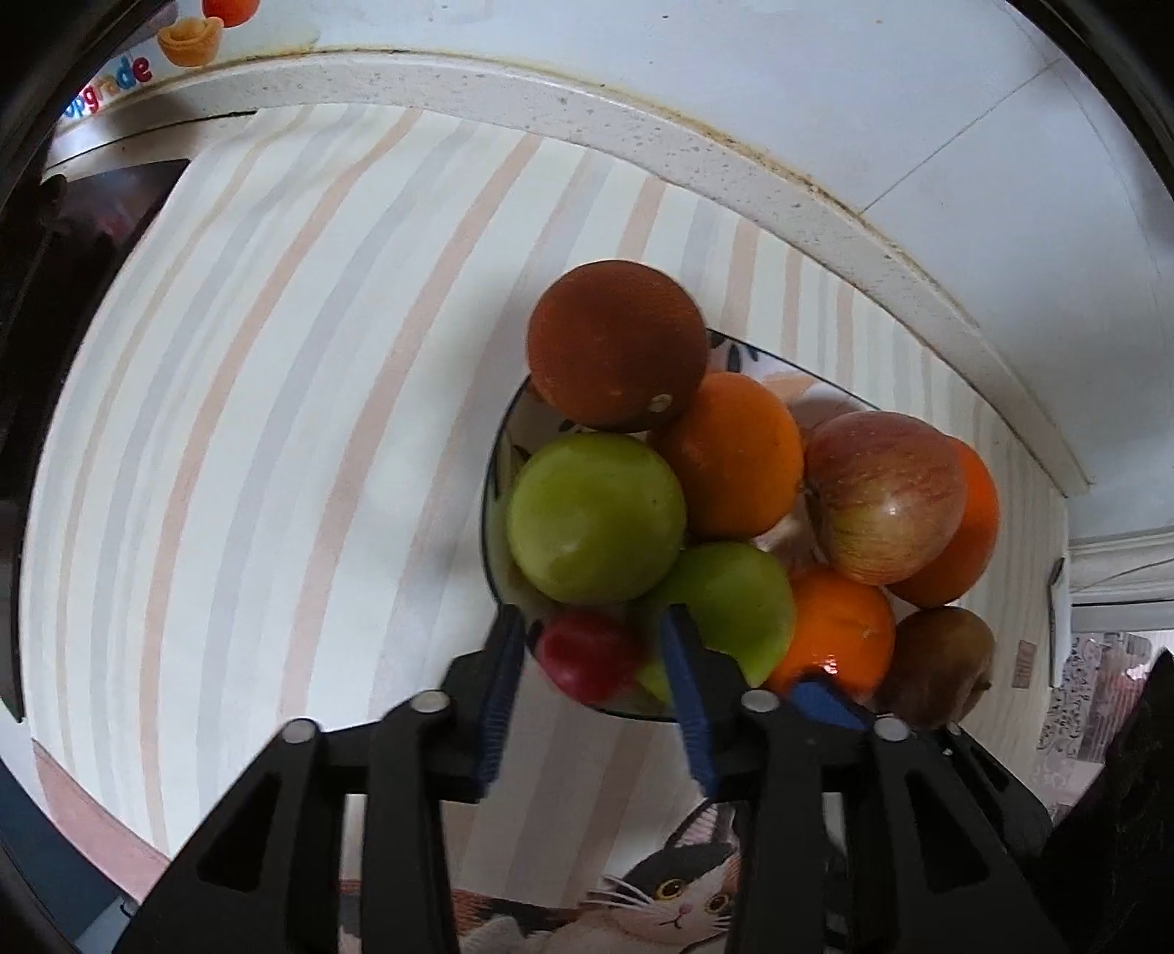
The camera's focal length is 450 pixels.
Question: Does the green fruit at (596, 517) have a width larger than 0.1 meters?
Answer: no

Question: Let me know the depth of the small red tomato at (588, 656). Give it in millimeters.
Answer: The camera is 125 millimeters from the small red tomato at (588, 656).

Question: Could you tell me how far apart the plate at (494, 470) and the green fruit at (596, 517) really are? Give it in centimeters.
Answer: Looks like 4.6 centimeters.

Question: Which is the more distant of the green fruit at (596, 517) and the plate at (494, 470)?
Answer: The plate, it's more distant.

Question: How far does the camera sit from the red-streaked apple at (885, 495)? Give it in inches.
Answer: Depth: 4.7 inches.

